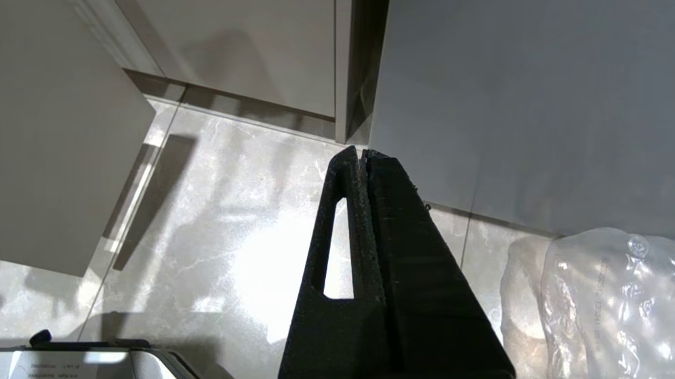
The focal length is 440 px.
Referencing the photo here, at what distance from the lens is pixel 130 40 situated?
681mm

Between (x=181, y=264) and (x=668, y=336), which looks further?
(x=181, y=264)

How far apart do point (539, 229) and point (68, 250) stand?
0.734m

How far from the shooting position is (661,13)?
0.284 metres

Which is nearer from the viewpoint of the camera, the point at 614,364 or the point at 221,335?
the point at 614,364

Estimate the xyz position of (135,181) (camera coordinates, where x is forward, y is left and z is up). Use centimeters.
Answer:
(82.7, 38.6, 1.7)

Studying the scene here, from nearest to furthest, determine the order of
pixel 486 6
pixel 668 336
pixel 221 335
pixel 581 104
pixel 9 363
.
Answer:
pixel 486 6 < pixel 581 104 < pixel 9 363 < pixel 668 336 < pixel 221 335

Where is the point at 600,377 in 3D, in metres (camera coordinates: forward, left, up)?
(0.628, -0.373, -0.268)

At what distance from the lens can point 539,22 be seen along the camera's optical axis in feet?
1.047

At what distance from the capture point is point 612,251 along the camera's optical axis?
0.625 metres

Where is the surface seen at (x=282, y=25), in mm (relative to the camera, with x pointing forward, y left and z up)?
(534, 68, 203)

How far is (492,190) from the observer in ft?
2.054

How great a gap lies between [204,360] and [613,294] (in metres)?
0.648

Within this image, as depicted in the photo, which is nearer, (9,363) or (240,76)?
(9,363)

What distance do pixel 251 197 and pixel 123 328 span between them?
0.316 metres

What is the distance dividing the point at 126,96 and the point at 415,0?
19.95 inches

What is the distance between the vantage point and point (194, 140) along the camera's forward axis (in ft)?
2.781

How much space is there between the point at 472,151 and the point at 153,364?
0.455 meters

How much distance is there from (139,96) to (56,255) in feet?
0.890

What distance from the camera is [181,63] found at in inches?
27.82

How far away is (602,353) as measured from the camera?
63.0 centimetres

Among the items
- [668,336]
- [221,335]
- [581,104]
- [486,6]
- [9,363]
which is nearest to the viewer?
[486,6]

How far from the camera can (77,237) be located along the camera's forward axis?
64.3 cm
